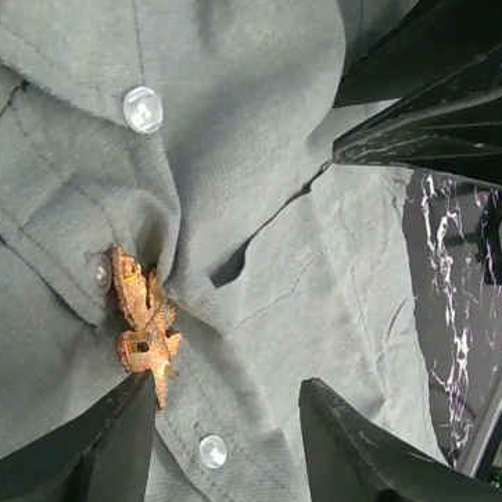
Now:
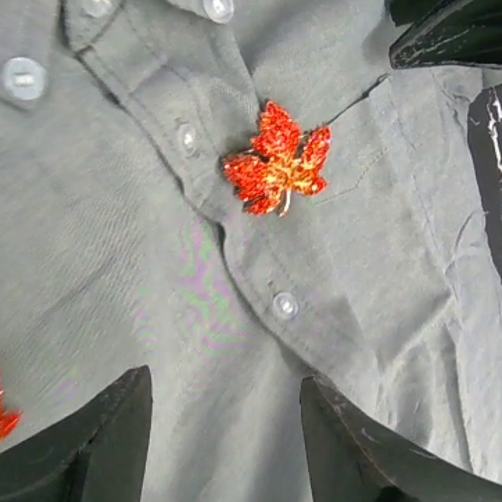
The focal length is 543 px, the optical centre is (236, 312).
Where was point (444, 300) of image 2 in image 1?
[379, 406]
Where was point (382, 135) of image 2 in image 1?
[322, 232]
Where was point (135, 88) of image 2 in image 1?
[27, 219]
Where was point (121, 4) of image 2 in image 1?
[8, 102]
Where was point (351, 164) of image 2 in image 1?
[289, 267]
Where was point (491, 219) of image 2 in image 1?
[419, 301]
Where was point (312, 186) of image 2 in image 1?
moved
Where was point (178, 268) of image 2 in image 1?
hidden
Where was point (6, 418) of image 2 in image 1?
out of view
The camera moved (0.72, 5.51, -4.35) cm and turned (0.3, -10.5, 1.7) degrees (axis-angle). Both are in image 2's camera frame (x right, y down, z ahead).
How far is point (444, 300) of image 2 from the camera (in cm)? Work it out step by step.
Match in image 1: (379, 406)
Lens distortion: small
Corrected for the turn = (379, 406) rotated by (-0.3, 10.5, -1.7) degrees = (495, 409)
Shift in y = 409 - 300 = 109 px
Pixels from centre = 409 - 312 = 97 px
Depth = (focal length * move down - pixels from centre * move ahead) / shift = (543 * 5.51 - 97 * (-4.35)) / 109 = (2991.93 - (-421.95)) / 109 = 3413.88 / 109 = 31.3 cm
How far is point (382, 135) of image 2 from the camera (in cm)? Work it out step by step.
Match in image 1: (322, 232)
Lens distortion: small
Corrected for the turn = (322, 232) rotated by (-0.3, 10.5, -1.7) degrees = (426, 227)
Shift in y = 227 - 135 = 92 px
Pixels from centre = 227 - 312 = -85 px
Depth = (focal length * move down - pixels from centre * move ahead) / shift = (543 * 5.51 - (-85) * (-4.35)) / 92 = (2991.93 - 369.75) / 92 = 2622.18 / 92 = 28.5 cm
